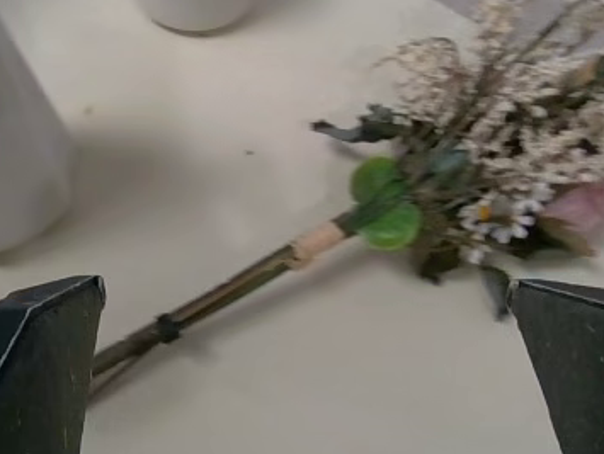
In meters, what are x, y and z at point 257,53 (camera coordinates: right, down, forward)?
(-0.026, -0.101, 0.389)

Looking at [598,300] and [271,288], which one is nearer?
[598,300]

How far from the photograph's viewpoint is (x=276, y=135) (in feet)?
1.160

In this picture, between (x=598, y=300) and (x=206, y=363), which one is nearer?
(x=598, y=300)

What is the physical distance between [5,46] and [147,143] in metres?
0.104

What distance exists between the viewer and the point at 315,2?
418 mm

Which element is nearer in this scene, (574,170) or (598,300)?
(598,300)

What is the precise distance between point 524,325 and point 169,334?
0.632 ft

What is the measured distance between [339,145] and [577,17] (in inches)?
4.90

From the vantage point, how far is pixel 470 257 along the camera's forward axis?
0.301 m

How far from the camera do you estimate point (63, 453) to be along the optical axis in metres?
0.082

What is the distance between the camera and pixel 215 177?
334 millimetres

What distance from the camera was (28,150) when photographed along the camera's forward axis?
0.272 meters

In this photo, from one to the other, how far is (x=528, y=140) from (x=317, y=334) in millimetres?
121

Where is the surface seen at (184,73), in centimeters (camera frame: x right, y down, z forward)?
(-6.6, -8.6, 37.4)

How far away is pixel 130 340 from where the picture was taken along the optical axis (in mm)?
272

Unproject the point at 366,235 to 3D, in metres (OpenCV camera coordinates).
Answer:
(0.027, 0.004, 0.291)

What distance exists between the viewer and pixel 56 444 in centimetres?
7.9

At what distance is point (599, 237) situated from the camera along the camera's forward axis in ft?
1.087

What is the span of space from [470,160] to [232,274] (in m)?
0.115

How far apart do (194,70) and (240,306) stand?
0.151 metres
